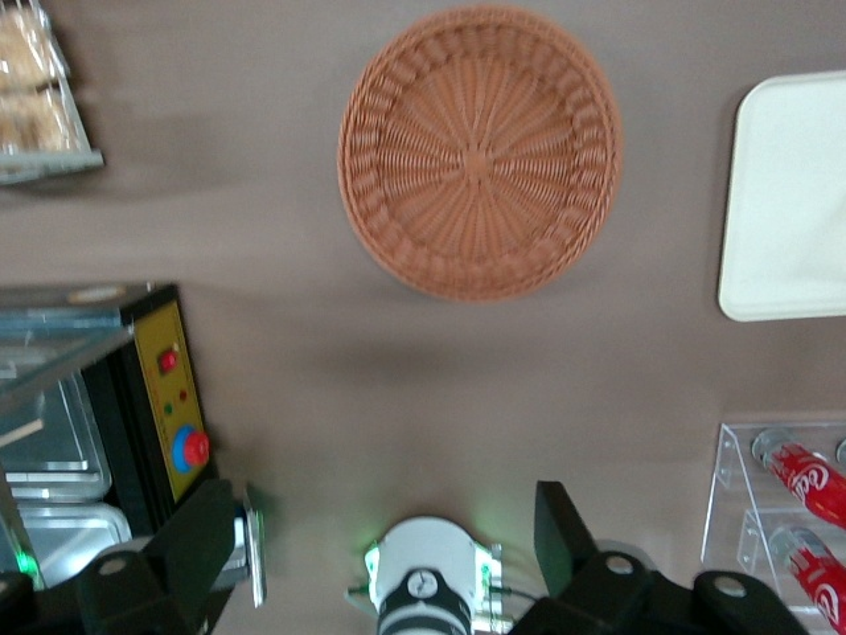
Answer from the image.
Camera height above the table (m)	0.612
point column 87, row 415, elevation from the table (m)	0.129
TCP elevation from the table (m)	0.476
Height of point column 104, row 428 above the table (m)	0.134
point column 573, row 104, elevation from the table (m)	0.026
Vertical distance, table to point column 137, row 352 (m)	0.117
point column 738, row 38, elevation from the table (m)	0.000
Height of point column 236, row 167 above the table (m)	0.000
